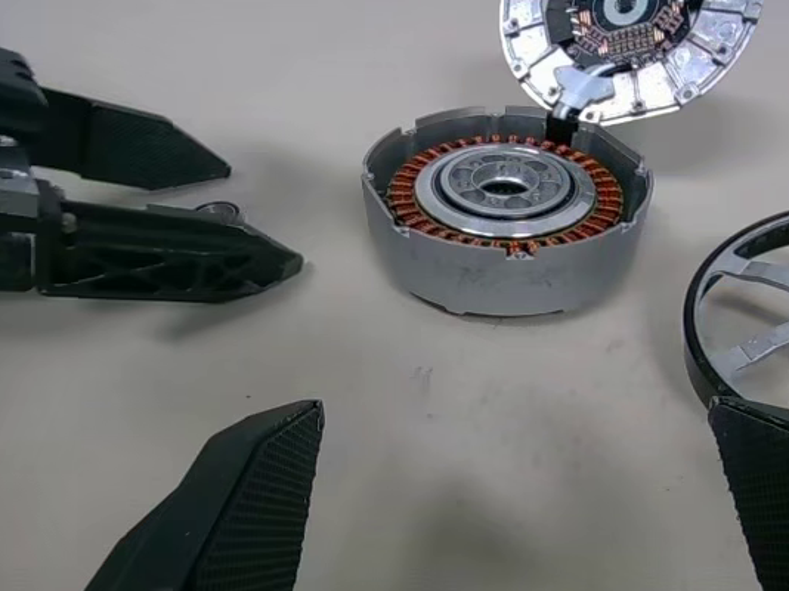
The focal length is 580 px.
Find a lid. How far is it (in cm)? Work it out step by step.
Position in the image: (606, 62)
Edges: (509, 62), (733, 62)
Size in pixels = 733 - 509 = 224 px
Actual size ~ 7.9 cm
Depth = focal length * actual size / size in pixels = 580 * 7.9 / 224 = 20.5 cm
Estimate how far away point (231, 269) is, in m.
0.182
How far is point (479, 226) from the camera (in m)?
0.185
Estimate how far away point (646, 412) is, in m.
0.158
